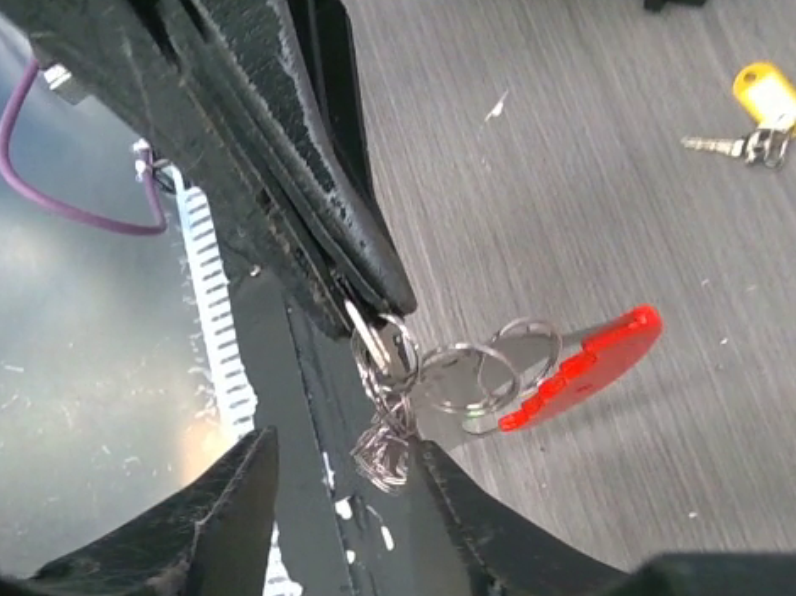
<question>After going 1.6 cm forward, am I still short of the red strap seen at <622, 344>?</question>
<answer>Yes</answer>
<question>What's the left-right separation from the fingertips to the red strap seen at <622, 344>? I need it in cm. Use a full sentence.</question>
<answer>Compared with the fingertips, the red strap seen at <622, 344> sits off to the side by 7.5 cm right.</answer>
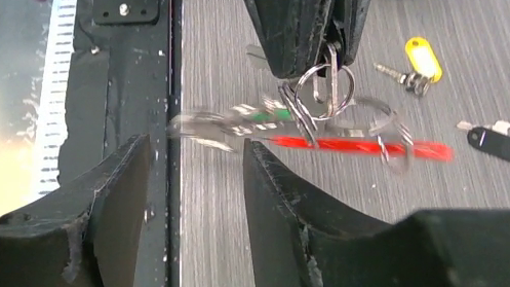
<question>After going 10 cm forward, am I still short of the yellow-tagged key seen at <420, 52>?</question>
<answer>Yes</answer>
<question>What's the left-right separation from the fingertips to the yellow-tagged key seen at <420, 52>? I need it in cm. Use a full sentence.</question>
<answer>Compared with the fingertips, the yellow-tagged key seen at <420, 52> sits off to the side by 21.5 cm right.</answer>
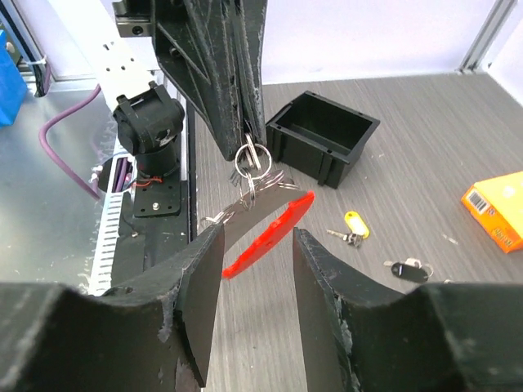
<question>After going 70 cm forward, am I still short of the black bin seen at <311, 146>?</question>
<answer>No</answer>
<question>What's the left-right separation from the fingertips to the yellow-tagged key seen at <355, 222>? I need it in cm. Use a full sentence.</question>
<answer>Compared with the fingertips, the yellow-tagged key seen at <355, 222> sits off to the side by 14.1 cm right.</answer>
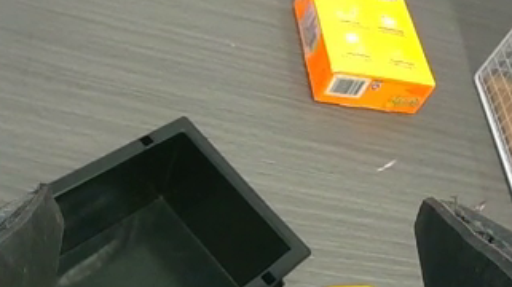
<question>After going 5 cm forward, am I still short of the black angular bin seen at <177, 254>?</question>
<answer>Yes</answer>
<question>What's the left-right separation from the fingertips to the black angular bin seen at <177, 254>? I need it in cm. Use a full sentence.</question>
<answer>Compared with the fingertips, the black angular bin seen at <177, 254> sits off to the side by 5.0 cm left.</answer>
